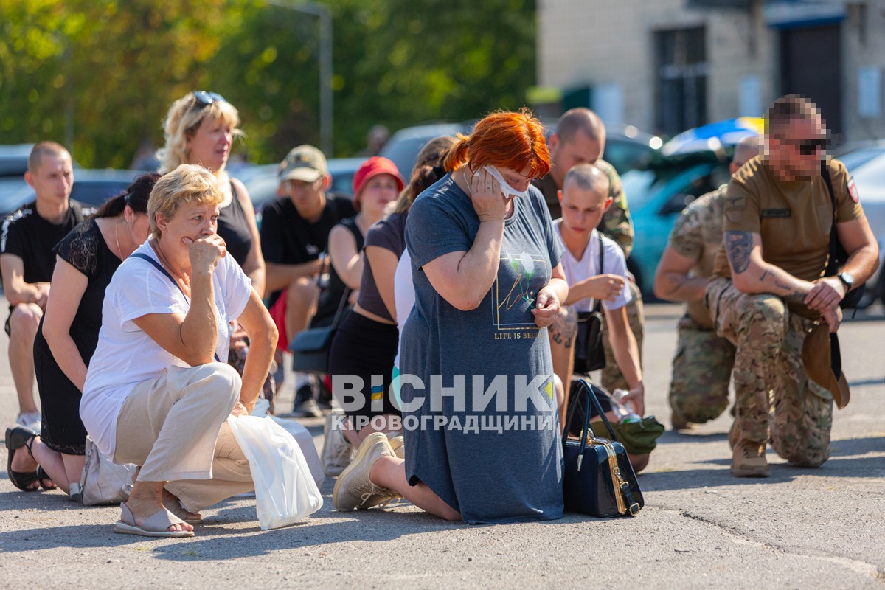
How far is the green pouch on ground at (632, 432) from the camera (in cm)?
1175.0
